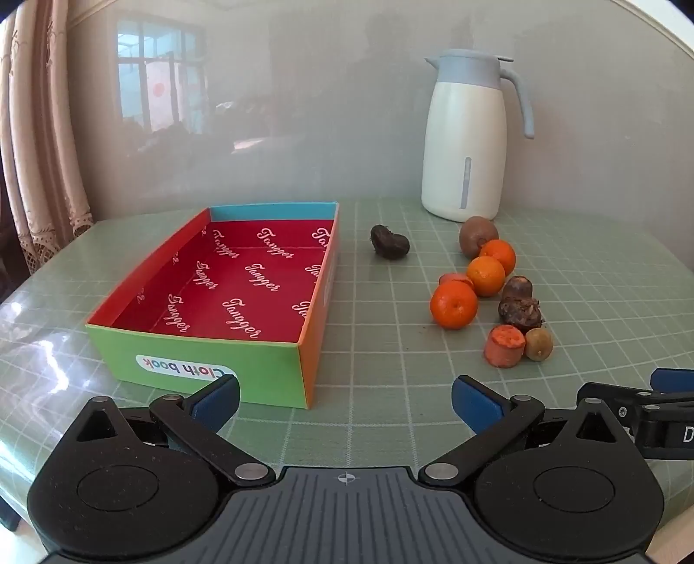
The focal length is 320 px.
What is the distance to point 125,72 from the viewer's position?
16.33 inches

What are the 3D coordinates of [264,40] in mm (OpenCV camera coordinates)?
(-140, -440, 408)

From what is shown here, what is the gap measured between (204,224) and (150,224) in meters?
0.231

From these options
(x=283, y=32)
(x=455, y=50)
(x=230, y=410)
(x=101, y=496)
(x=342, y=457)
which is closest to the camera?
(x=101, y=496)

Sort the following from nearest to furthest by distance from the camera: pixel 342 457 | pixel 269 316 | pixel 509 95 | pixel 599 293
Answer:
pixel 342 457 → pixel 269 316 → pixel 599 293 → pixel 509 95

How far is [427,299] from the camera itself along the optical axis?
296mm

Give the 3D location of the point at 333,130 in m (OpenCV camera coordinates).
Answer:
(-0.023, -0.288, 0.498)

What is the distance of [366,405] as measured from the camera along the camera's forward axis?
19.9 centimetres

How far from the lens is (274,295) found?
302 mm

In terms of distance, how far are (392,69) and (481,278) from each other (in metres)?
0.394

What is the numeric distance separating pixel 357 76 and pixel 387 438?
52.3 centimetres

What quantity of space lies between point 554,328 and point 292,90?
0.517 metres

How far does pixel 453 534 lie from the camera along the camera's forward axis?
4.3 centimetres

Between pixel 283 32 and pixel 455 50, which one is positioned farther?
pixel 283 32

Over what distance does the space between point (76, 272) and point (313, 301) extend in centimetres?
41.3

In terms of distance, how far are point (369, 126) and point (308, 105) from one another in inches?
4.34

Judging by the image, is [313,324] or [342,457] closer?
[342,457]

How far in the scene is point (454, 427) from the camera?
0.594 ft

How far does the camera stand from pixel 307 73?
1.456ft

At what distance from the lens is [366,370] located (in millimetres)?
226

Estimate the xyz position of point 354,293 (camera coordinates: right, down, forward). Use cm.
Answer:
(0.7, -0.6, 30.6)

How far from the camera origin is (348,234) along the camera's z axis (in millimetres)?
416

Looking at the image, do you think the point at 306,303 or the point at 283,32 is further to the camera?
the point at 283,32
